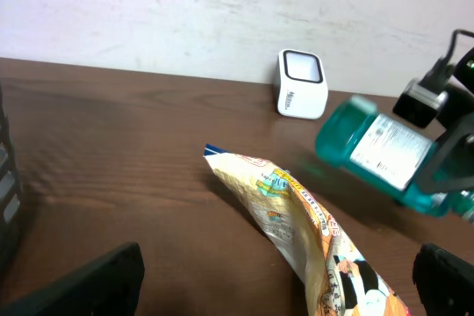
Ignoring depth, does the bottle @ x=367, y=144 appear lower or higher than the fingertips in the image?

Higher

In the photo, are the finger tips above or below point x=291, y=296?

Above

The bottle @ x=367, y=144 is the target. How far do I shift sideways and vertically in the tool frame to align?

Right: 8.1 cm / down: 2.8 cm

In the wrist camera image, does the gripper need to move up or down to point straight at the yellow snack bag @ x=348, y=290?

Down

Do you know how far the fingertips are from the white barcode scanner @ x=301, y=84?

42.8 cm

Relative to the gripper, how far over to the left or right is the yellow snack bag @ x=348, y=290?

Right: 4.1 cm

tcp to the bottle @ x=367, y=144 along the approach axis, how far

16.1 cm

